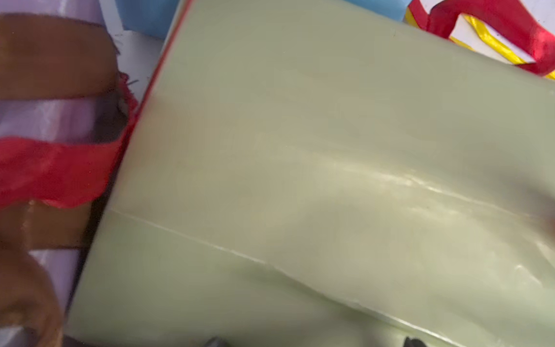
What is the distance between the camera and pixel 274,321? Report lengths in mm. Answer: approximately 98 mm
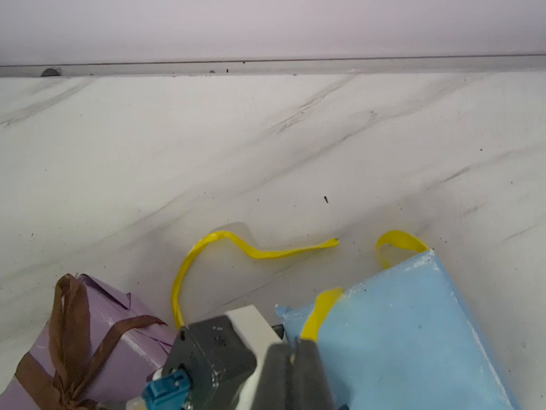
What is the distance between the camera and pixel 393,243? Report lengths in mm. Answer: approximately 368 mm
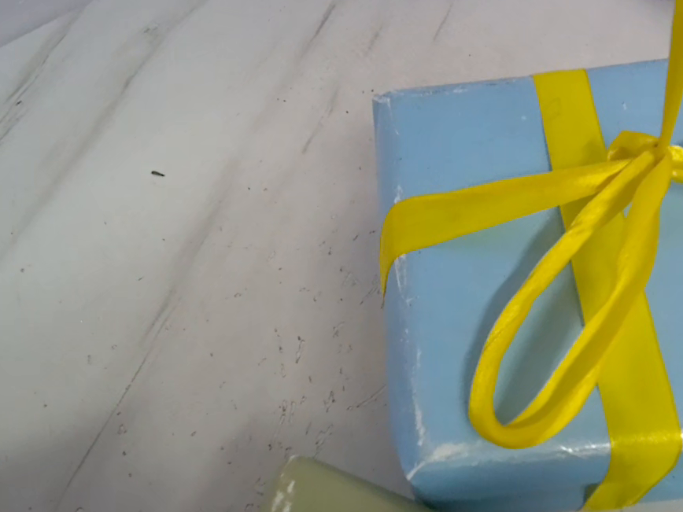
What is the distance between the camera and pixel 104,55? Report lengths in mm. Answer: approximately 371 mm
